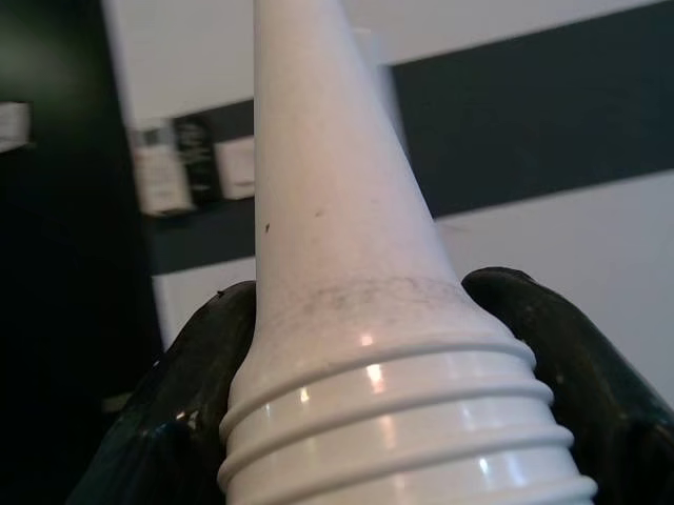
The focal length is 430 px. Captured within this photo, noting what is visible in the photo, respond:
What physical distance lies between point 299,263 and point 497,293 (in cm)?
3.6

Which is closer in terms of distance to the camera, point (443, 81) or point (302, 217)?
point (302, 217)

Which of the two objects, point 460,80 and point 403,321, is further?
point 460,80

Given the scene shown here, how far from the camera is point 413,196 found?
0.074m

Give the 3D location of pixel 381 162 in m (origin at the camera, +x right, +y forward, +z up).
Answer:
(0.008, 0.073, 0.015)

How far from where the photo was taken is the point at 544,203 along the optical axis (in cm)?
42.3

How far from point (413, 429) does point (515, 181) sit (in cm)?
42.2

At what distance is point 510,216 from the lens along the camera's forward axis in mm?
425

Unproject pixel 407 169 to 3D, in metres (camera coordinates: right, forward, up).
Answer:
(0.013, 0.078, 0.014)

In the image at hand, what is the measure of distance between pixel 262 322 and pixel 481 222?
0.396 m

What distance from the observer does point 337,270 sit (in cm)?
6.2

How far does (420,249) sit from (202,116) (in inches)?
17.09

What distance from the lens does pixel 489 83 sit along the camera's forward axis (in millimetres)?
436

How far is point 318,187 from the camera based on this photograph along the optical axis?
0.069 metres

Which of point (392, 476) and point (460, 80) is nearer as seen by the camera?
point (392, 476)

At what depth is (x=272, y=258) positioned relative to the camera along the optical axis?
0.069m

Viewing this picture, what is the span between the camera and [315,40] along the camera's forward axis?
9.0 centimetres

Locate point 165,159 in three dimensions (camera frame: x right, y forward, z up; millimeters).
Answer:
(-183, 455, 95)

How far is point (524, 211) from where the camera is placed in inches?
16.70

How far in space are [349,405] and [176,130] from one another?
0.460 meters

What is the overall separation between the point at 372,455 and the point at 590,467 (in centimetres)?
3.2
